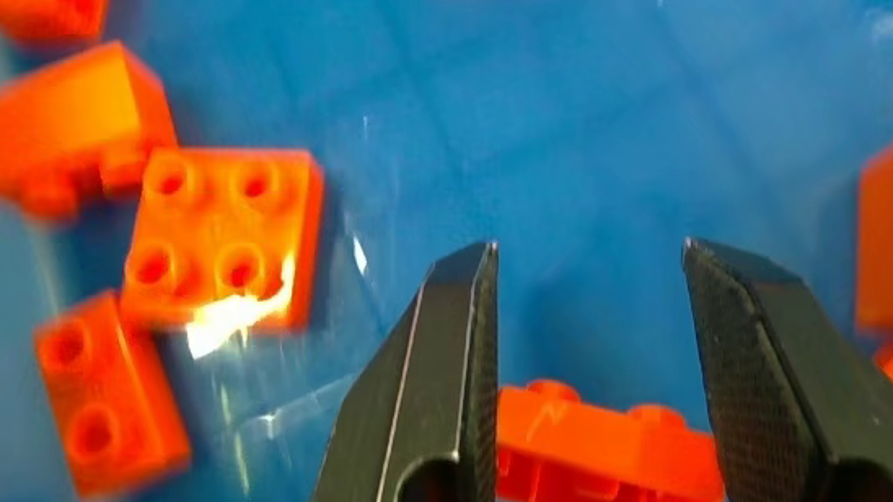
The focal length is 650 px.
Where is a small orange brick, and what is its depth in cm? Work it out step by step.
Pixel: (227, 228)
Endpoints: (135, 234), (317, 241)
Size in the image = √((317 − 135)² + (241 − 234)²) = 182 px
Actual size ≈ 3.3 cm
Depth = focal length × actual size ÷ size in the image = 650 × 3.3 ÷ 182 = 11.8 cm
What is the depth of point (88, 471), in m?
0.106
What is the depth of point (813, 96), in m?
0.139
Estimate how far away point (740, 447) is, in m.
0.076
